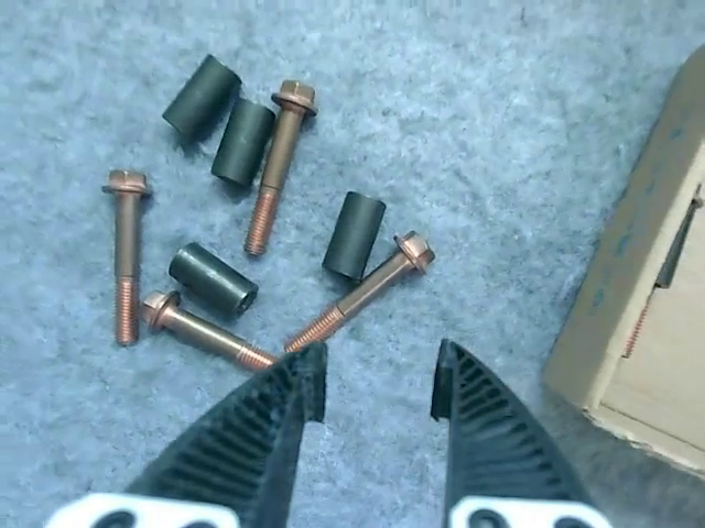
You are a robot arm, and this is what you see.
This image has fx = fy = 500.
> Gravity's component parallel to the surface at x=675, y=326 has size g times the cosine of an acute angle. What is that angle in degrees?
89°
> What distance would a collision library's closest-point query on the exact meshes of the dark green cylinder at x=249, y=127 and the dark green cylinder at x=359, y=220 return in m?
0.039 m
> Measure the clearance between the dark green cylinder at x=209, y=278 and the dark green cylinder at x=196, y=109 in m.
0.043 m
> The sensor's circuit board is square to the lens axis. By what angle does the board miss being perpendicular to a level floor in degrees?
84°
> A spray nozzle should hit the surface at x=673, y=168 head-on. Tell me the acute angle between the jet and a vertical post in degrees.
90°
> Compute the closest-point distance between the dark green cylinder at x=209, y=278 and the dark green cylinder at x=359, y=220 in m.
0.030 m
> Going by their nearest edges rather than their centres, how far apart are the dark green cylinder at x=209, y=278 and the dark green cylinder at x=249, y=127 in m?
0.029 m
